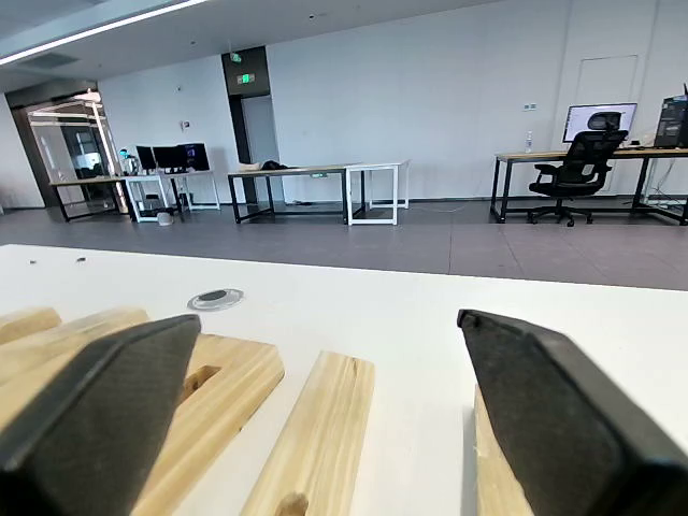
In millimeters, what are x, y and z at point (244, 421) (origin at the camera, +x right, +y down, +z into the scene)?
(-52, 77, 176)

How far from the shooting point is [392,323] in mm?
272

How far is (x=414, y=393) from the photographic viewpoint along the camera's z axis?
7.65 inches

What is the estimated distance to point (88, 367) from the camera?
55 mm

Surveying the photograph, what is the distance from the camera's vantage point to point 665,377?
19.5 cm

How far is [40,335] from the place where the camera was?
232 millimetres

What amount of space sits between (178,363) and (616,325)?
300 mm

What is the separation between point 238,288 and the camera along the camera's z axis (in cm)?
35.0

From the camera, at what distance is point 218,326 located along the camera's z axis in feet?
0.928

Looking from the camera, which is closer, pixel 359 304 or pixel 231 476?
pixel 231 476

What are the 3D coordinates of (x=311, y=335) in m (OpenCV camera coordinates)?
(-0.024, 0.045, 0.260)

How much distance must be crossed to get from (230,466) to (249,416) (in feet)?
0.096

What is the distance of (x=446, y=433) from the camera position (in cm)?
16.7

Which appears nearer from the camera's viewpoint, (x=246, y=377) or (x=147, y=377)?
(x=147, y=377)

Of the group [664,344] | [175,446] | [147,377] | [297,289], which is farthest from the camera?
[297,289]

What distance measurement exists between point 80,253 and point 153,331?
1.884 feet

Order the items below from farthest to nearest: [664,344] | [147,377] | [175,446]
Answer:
1. [664,344]
2. [175,446]
3. [147,377]

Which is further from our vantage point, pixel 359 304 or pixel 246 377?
pixel 359 304

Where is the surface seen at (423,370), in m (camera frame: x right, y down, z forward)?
(0.054, 0.060, 0.214)

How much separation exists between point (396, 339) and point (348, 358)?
6.3cm

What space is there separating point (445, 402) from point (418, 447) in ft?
0.120

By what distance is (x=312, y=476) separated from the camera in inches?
5.12

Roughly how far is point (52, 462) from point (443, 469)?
150mm
